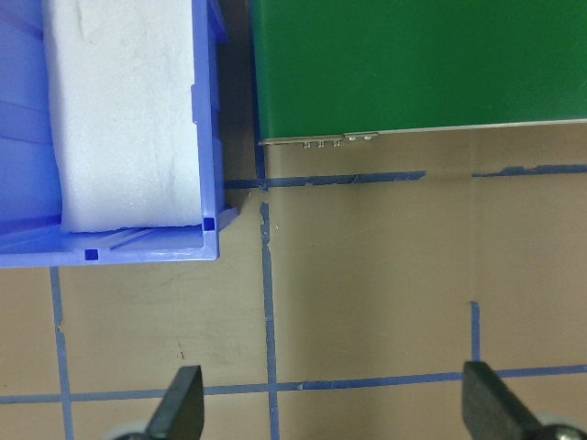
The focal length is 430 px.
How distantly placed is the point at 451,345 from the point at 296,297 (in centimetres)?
19.0

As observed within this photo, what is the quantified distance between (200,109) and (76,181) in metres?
0.188

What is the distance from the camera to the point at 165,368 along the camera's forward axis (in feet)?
1.607

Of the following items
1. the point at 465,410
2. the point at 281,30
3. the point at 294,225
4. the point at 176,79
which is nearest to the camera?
the point at 465,410

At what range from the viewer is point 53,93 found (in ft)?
1.403

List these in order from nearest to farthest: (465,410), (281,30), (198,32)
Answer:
1. (465,410)
2. (198,32)
3. (281,30)

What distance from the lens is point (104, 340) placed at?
0.485 m

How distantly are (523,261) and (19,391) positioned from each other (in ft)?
1.967

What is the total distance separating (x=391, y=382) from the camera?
19.64 inches

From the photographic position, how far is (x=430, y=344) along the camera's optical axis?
49.6 cm

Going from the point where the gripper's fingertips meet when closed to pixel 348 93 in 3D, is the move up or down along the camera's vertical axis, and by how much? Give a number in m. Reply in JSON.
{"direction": "up", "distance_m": 0.177}

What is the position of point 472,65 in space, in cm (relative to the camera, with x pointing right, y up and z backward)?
(16.5, 14.6, -39.7)

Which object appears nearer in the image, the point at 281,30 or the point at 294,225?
the point at 281,30

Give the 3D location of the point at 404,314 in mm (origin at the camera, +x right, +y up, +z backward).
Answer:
(125, -108, -492)

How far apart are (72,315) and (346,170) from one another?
13.75 inches

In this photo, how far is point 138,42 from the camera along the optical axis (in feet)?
1.401

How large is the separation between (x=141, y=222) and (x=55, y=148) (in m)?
0.113

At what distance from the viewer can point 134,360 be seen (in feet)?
1.602

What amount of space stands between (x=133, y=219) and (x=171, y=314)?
0.120m

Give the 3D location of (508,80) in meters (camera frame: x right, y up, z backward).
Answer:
(0.200, 0.133, -0.399)

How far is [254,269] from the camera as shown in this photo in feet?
1.582

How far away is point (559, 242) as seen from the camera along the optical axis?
48.9 cm

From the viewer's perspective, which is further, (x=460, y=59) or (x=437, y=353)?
(x=437, y=353)

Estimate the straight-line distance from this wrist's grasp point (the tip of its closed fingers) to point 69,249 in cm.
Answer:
27.6

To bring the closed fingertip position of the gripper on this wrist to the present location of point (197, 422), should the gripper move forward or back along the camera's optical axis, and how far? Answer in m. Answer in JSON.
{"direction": "back", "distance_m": 0.021}

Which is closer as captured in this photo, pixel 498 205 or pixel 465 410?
pixel 465 410

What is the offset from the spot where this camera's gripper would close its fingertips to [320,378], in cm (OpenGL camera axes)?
(1.6, -12.5, -33.6)
